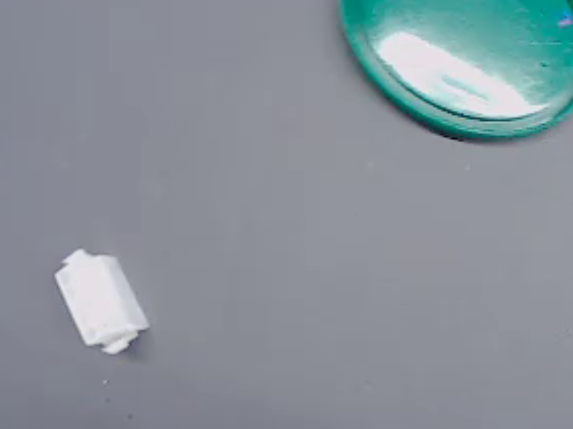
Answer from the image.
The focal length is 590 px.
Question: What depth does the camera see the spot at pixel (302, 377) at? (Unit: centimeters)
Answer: 15.6 cm

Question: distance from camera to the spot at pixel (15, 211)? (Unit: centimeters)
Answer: 17.9 cm

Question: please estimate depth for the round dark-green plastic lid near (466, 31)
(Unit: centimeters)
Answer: 16.1 cm

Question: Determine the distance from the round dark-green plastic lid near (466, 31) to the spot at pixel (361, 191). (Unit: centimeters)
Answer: 6.3 cm

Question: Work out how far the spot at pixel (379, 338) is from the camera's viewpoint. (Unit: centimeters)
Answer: 15.4 cm

